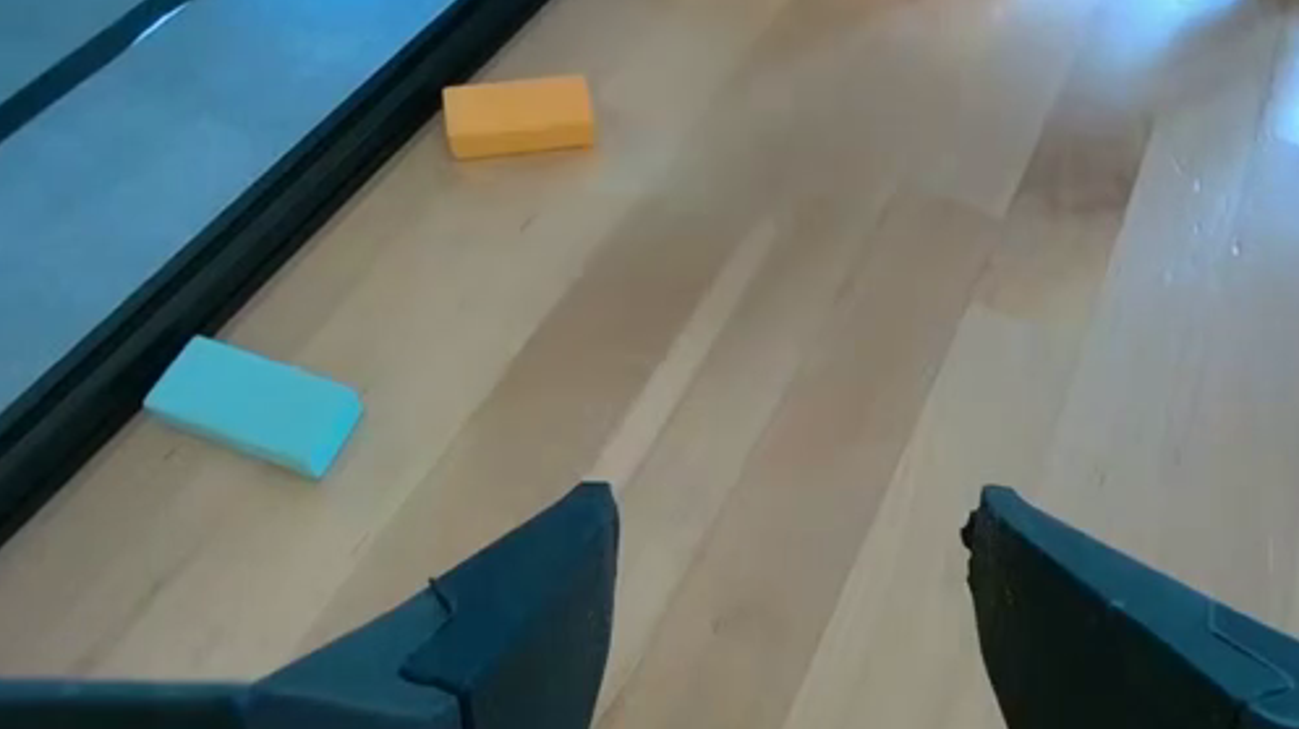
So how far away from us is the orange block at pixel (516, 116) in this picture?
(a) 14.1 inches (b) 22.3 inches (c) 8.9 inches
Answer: (a) 14.1 inches
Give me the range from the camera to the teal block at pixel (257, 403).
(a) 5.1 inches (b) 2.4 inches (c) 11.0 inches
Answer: (c) 11.0 inches
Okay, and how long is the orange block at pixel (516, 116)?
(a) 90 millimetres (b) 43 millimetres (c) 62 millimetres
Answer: (c) 62 millimetres
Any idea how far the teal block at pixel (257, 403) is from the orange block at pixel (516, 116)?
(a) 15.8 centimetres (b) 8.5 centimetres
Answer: (a) 15.8 centimetres
